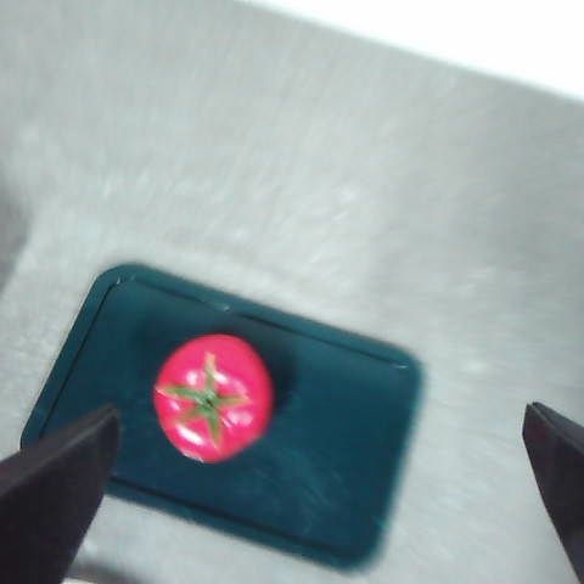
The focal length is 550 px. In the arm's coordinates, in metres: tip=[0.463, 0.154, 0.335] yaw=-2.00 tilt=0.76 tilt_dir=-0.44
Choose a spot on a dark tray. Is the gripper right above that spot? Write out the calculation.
Dark tray: pixel (307, 492)
Where the gripper would land: (312, 486)
Error right in the image ≈ -0.004 m
Error up in the image ≈ -0.003 m
Image right, in the arm's axes = (cos(yaw), sin(yaw)) = (cos(-2.00), sin(-2.00)) = (-0.416, -0.909)
Image up, in the arm's axes = (-sin(yaw), cos(yaw)) = (0.909, -0.416)
Move = error right × image right + error up × image up = -0.004 × (-0.416, -0.909) + (-0.003) × (0.909, -0.416) = (-0.001, 0.005) m
Goal = tip + move = (0.463, 0.154) + (-0.001, 0.005) = (0.462, 0.159) m
Length of the move = √((-0.001)² + 0.005²) = 0.005 m
Lined up (within 0.02 m)? 0.005 < 0.02, so yes
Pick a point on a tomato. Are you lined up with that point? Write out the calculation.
Tomato: pixel (212, 386)
Where the gripper would land: (312, 486)
Error right in the image ≈ -0.064 m
Error up in the image ≈ 0.055 m
Image right, in the arm's axes = (cos(yaw), sin(yaw)) = (cos(-2.00), sin(-2.00)) = (-0.416, -0.909)
Image up, in the arm's axes = (-sin(yaw), cos(yaw)) = (0.909, -0.416)
Move = error right × image right + error up × image up = -0.064 × (-0.416, -0.909) + 0.055 × (0.909, -0.416) = (0.077, 0.035) m
Goal = tip + move = (0.463, 0.154) + (0.077, 0.035) = (0.540, 0.189) m
Length of the move = √(0.077² + 0.035²) = 0.085 m
Lined up (within 0.02 m)? 0.085 ≥ 0.02, so no
